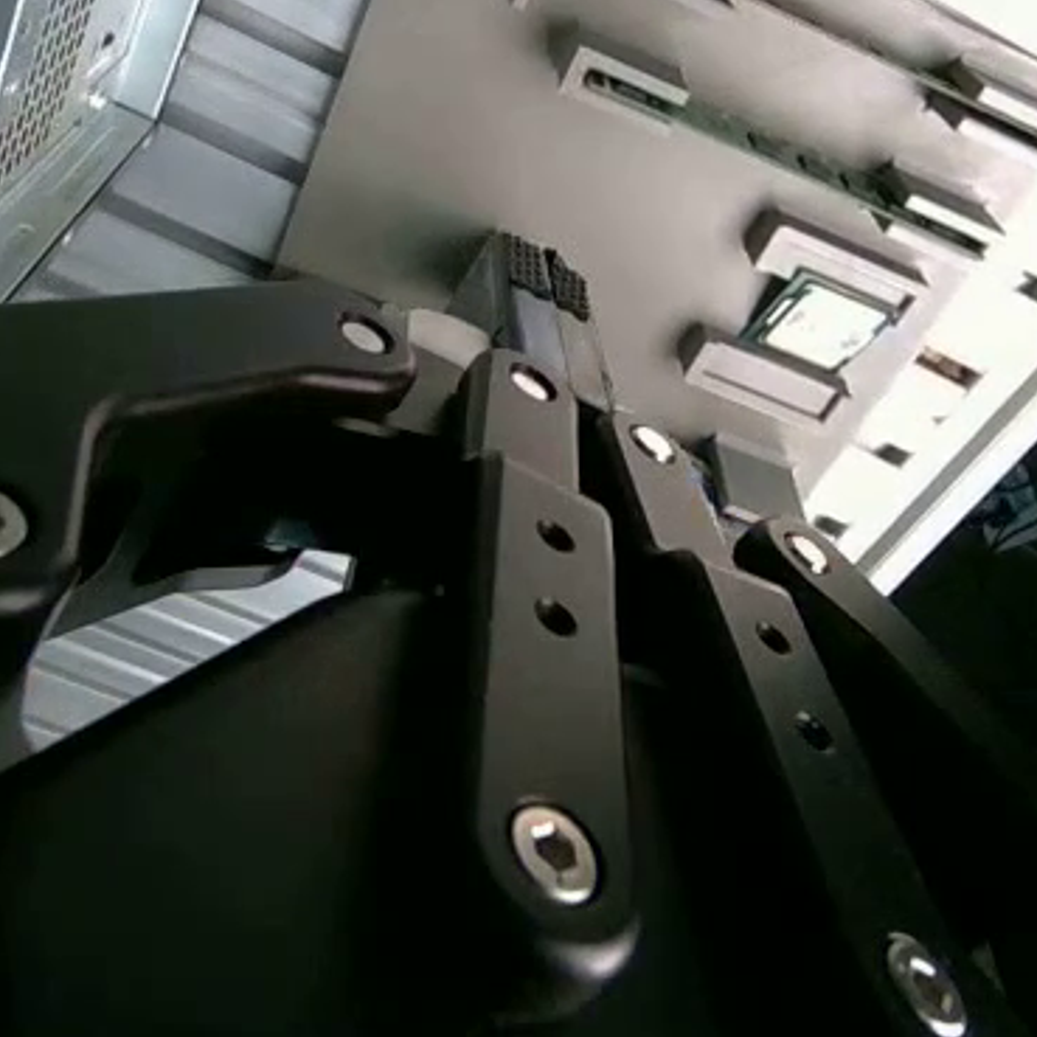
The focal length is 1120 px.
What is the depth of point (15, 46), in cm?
18.1
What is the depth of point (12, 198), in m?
0.28
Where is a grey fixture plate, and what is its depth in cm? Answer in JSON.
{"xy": [456, 141], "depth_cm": 35.8}
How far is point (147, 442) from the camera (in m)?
0.09
